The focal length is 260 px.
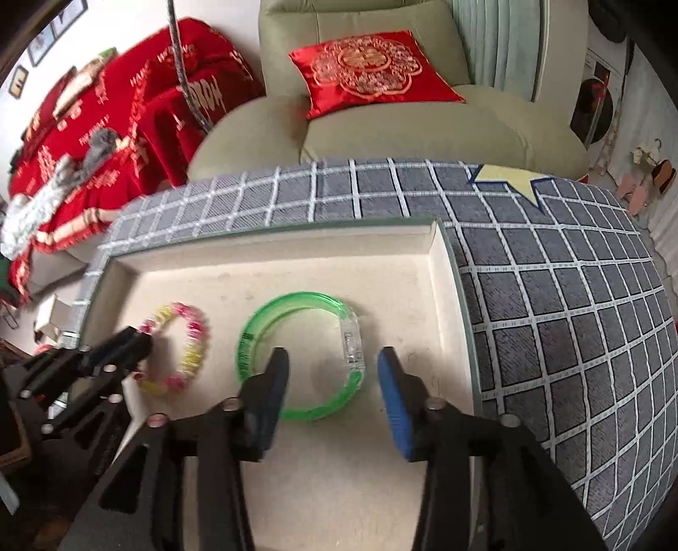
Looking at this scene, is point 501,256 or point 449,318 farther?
point 501,256

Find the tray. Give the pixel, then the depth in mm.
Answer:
(441,250), 146 mm

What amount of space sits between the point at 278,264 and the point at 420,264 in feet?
0.330

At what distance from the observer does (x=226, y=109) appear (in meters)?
0.775

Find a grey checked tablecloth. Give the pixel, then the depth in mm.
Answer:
[551, 297], 145 mm

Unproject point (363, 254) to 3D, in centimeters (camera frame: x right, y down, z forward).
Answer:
(2.2, -2.4, 17.7)

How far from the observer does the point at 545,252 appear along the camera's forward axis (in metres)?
0.164

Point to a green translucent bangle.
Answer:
[297, 365]

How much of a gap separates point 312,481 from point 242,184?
0.274 meters

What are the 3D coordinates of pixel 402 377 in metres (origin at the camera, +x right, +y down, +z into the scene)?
(0.027, 0.034, 0.094)

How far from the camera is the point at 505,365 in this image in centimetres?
13.0

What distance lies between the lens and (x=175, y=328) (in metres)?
0.170

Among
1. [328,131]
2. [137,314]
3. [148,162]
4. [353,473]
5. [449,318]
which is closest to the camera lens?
[353,473]

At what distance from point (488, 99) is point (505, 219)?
639 millimetres

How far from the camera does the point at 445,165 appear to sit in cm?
22.9

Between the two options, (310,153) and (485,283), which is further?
(310,153)

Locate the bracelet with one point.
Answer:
[182,348]

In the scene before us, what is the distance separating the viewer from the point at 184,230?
0.774 feet

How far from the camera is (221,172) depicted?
40.9 cm

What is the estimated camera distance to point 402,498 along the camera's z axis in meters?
0.102

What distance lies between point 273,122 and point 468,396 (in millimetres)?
606
